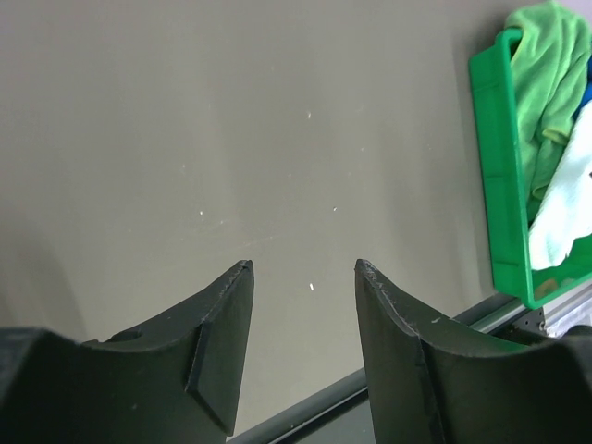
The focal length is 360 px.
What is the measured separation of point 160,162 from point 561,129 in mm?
508

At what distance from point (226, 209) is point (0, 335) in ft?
1.039

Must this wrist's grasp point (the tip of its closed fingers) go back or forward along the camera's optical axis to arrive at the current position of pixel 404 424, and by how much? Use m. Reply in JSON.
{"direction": "back", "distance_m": 0.072}

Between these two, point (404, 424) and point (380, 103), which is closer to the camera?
point (404, 424)

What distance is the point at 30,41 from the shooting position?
272 millimetres

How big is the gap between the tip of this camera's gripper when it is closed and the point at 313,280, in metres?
0.251

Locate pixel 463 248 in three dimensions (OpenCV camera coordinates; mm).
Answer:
(232, 37, 512)

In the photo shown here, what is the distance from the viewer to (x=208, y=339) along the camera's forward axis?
83 mm

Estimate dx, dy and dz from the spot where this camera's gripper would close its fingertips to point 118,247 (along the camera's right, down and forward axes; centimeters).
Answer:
(-15.5, 0.2, 15.5)

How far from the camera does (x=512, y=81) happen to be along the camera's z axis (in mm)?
457

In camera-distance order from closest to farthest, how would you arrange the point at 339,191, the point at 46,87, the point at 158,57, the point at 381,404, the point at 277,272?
the point at 381,404
the point at 46,87
the point at 158,57
the point at 277,272
the point at 339,191

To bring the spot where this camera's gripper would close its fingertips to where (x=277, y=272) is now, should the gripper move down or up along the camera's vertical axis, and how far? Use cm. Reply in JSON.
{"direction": "down", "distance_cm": 3.2}

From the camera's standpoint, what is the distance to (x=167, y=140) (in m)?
0.321

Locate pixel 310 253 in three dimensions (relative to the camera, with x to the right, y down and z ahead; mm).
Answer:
(10, 34, 393)

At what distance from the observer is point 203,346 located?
0.079 metres

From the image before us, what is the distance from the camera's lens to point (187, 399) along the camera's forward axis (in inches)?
2.72

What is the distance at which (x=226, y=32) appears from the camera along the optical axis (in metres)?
0.342

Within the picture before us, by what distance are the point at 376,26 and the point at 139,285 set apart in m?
0.386

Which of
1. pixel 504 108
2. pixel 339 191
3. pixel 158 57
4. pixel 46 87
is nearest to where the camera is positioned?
pixel 46 87

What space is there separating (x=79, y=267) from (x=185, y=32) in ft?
0.737

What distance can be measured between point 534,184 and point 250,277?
514mm

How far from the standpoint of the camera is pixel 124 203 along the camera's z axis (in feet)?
1.002

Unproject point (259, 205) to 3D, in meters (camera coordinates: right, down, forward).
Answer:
(-0.041, -0.017, 0.364)

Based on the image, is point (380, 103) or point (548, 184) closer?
point (380, 103)

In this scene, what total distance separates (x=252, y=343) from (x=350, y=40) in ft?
1.147

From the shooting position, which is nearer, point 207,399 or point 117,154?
point 207,399

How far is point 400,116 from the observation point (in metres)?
0.448
